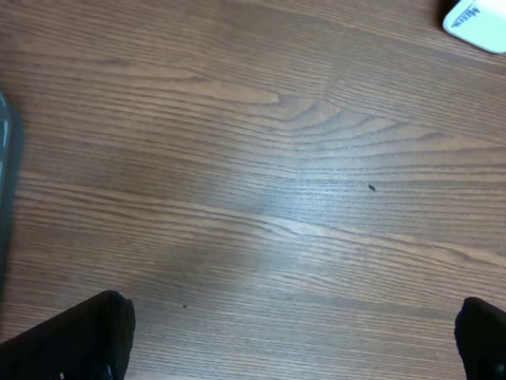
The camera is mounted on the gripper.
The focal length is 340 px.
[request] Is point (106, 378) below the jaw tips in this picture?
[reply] yes
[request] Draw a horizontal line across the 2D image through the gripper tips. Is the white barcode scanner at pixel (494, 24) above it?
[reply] yes
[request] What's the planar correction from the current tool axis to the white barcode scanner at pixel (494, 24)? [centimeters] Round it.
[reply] 21 right; 7 up
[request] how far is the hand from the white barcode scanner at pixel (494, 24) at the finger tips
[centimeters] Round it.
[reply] 39
